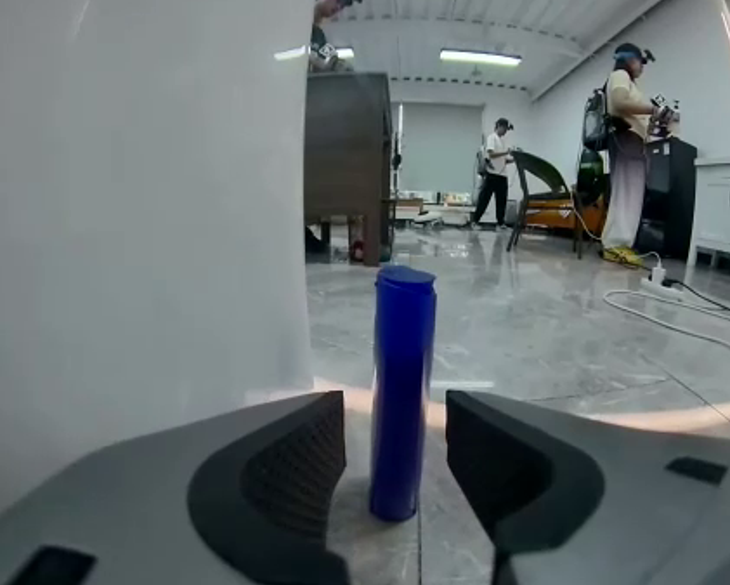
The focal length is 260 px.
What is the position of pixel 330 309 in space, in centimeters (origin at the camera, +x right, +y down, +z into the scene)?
(-7.8, 3.9, 59.2)

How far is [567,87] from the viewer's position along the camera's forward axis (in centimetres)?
274.6

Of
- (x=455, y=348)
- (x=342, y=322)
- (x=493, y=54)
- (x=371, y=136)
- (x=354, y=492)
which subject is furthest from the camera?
(x=493, y=54)

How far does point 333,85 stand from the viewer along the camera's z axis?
0.827 meters

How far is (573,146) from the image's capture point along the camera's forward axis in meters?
2.958

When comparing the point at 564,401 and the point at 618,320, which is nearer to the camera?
the point at 564,401

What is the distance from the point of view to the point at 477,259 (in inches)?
48.03

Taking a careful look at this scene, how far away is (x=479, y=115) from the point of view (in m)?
4.082

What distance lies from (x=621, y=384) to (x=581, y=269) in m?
0.995

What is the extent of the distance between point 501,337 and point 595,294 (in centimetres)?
50.5

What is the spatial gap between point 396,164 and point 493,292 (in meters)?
4.611

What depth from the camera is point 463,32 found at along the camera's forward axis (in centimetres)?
247.1

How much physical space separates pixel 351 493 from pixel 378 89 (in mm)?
1114

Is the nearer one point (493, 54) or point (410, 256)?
point (410, 256)

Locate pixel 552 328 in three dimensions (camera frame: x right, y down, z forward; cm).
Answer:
(37.2, 8.1, 44.8)

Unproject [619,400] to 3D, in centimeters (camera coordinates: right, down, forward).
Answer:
(31.7, 14.8, 23.4)

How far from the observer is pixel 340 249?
1479 millimetres

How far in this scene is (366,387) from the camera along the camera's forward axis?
1.081 feet

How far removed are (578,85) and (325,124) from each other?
14.706 ft

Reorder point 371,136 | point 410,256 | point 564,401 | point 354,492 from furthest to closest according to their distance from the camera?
point 410,256 > point 371,136 > point 564,401 > point 354,492

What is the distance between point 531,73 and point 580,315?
537.0 centimetres

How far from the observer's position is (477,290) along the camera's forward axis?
0.715 meters

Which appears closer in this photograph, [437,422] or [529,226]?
[437,422]
